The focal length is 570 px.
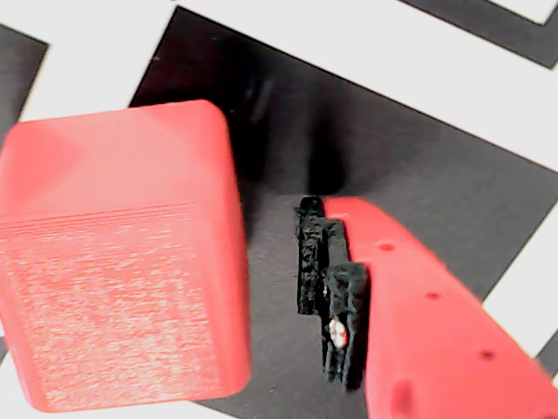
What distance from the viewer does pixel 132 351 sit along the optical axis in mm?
72

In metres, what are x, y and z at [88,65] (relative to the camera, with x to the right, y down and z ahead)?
(-0.031, -0.021, 0.083)

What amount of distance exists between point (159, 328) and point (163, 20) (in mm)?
43

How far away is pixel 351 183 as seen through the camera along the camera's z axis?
92mm

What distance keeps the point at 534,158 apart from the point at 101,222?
0.07m

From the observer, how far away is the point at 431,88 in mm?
86

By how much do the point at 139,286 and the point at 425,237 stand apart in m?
0.05

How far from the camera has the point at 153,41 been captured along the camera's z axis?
0.268ft

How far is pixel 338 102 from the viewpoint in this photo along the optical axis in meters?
0.09

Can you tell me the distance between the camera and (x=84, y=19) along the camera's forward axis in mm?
80

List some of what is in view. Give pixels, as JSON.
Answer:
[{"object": "red cube", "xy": [119, 258]}]

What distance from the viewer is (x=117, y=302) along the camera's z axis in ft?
0.22

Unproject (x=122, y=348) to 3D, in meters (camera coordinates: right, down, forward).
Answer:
(-0.022, 0.018, 0.071)

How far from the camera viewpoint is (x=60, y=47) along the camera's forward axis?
0.08 meters
